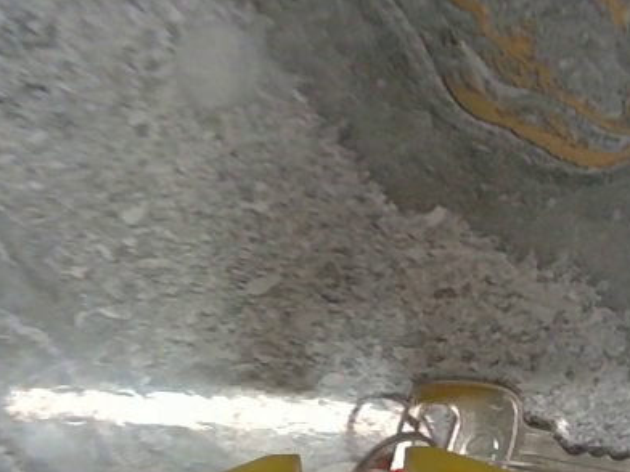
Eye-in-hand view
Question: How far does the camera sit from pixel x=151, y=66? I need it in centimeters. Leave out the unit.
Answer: 9.2

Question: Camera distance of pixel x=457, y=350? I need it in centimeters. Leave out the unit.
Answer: 10.3

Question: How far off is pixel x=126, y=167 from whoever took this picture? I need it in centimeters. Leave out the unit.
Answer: 9.7

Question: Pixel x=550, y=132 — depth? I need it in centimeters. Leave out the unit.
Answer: 9.2

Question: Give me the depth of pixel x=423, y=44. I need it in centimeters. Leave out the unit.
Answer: 8.9

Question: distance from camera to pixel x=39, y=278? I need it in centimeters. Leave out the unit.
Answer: 10.4

